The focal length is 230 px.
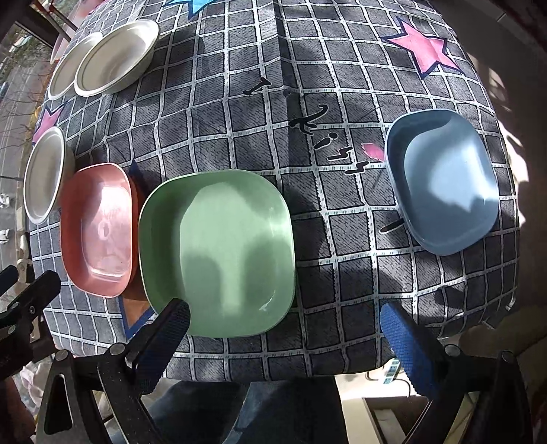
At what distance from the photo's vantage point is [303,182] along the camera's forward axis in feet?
0.621

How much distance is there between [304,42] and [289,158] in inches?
5.75

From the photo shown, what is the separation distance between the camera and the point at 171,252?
200 millimetres

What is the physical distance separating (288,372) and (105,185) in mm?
272

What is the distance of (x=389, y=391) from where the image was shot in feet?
2.157

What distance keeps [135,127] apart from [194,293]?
0.613 feet

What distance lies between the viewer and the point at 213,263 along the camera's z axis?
0.196m

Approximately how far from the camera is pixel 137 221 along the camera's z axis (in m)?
0.180

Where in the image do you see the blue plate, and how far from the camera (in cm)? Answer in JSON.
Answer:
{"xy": [443, 181], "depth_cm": 17.9}

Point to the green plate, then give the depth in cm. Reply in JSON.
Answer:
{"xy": [217, 251], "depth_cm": 19.6}

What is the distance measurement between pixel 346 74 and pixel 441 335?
0.944 ft

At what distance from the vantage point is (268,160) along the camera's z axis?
0.636ft

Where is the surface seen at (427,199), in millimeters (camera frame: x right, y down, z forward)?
(144, -23, 181)

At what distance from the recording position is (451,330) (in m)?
0.168

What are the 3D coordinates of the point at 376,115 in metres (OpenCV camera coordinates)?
(0.097, -0.104, 0.190)

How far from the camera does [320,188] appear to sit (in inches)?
7.43
